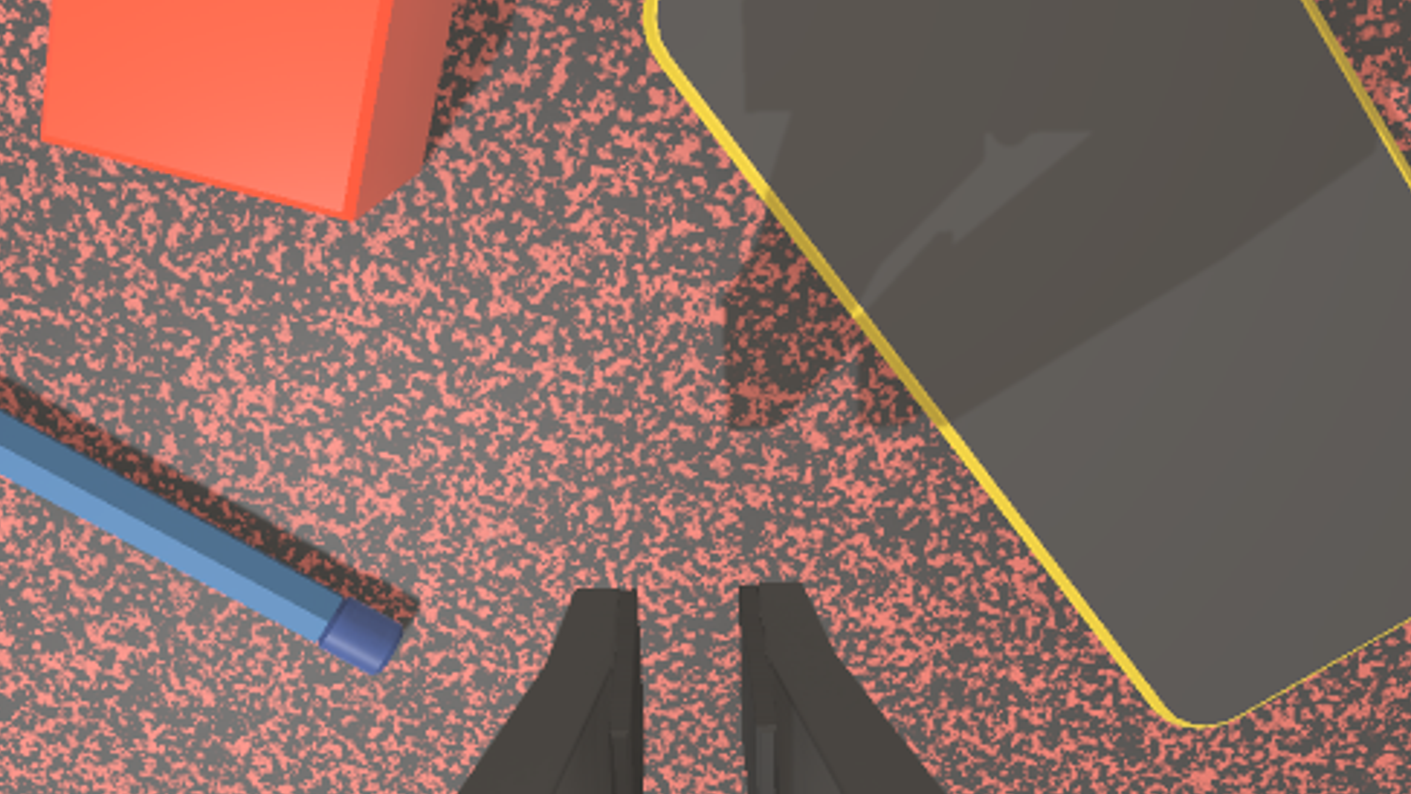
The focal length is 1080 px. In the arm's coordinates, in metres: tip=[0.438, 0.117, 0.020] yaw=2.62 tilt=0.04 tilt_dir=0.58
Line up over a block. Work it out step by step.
Block: at (244, 18)
Spot straight below the gripper: (689, 495)
Offset right in the picture ≈ -0.047 m
Offset up in the picture ≈ 0.080 m
Picture right, in the arm's axes = (cos(yaw), sin(yaw)) = (cos(2.62), sin(2.62)) = (-0.867, 0.498)
Picture up, in the arm's axes = (-sin(yaw), cos(yaw)) = (-0.498, -0.867)
Move = offset right × picture right + offset up × picture up = -0.047 × (-0.867, 0.498) + 0.080 × (-0.498, -0.867) = (0.001, -0.093) m
Goal = tip + move = (0.438, 0.117) + (0.001, -0.093) = (0.439, 0.024) m
Length of the move = √(0.001² + (-0.093)²) = 0.093 m
Already lined up (within 0.02 m)? 0.093 ≥ 0.02, so no
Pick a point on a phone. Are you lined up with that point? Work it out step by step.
Phone: at (1114, 198)
Spot straight below the gripper: (689, 495)
Offset right in the picture ≈ 0.063 m
Offset up in the picture ≈ 0.050 m
Picture right, in the arm's axes = (cos(yaw), sin(yaw)) = (cos(2.62), sin(2.62)) = (-0.867, 0.498)
Picture up, in the arm's axes = (-sin(yaw), cos(yaw)) = (-0.498, -0.867)
Move = offset right × picture right + offset up × picture up = 0.063 × (-0.867, 0.498) + 0.050 × (-0.498, -0.867) = (-0.080, -0.012) m
Goal = tip + move = (0.438, 0.117) + (-0.080, -0.012) = (0.358, 0.105) m
Length of the move = √((-0.080)² + (-0.012)²) = 0.081 m
Lined up (within 0.02 m)? 0.081 ≥ 0.02, so no
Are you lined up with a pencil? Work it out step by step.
Pencil: at (79, 485)
Spot straight below the gripper: (689, 495)
Offset right in the picture ≈ -0.096 m
Offset up in the picture ≈ 0.009 m
Picture right, in the arm's axes = (cos(yaw), sin(yaw)) = (cos(2.62), sin(2.62)) = (-0.867, 0.498)
Picture up, in the arm's axes = (-sin(yaw), cos(yaw)) = (-0.498, -0.867)
Move = offset right × picture right + offset up × picture up = -0.096 × (-0.867, 0.498) + 0.009 × (-0.498, -0.867) = (0.079, -0.056) m
Goal = tip + move = (0.438, 0.117) + (0.079, -0.056) = (0.517, 0.061) m
Length of the move = √(0.079² + (-0.056)²) = 0.097 m
Lined up (within 0.02 m)? 0.097 ≥ 0.02, so no
